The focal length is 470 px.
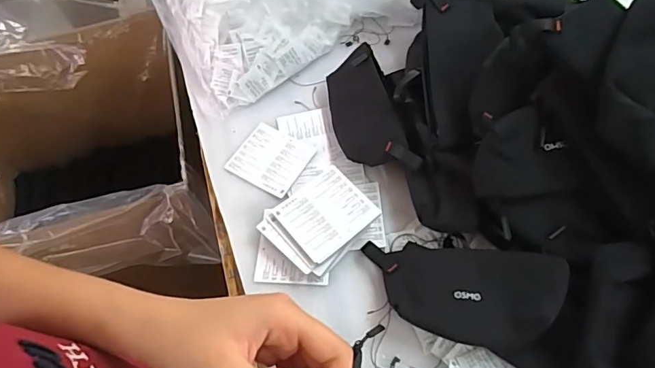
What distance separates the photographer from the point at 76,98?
3.672ft

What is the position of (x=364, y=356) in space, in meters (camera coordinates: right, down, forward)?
(0.040, 0.186, 0.502)

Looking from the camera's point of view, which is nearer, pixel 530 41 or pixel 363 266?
pixel 530 41

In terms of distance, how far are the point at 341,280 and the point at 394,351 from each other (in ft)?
0.329

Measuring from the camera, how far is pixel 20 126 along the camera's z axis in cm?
116.6

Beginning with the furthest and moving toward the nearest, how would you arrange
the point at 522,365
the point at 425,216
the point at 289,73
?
the point at 289,73, the point at 425,216, the point at 522,365

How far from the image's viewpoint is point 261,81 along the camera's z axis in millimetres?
686

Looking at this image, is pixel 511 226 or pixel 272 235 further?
pixel 272 235

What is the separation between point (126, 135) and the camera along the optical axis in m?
1.298

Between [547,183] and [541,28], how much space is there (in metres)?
0.165

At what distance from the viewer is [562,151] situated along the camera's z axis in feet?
1.685

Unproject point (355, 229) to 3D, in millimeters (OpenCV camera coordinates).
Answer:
(34, 55, 562)

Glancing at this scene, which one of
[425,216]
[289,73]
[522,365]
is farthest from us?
[289,73]

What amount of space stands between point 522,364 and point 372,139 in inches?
12.24

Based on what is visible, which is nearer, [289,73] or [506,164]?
[506,164]

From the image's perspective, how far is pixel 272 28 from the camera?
2.221ft

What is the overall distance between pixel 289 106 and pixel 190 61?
179 millimetres

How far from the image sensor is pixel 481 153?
513 millimetres

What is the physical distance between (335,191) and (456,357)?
234 millimetres

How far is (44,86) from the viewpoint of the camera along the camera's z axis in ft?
3.465

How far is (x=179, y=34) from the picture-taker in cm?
74.7

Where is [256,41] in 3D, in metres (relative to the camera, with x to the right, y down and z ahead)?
(-0.103, -0.206, 0.678)

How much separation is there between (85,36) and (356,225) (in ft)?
2.666
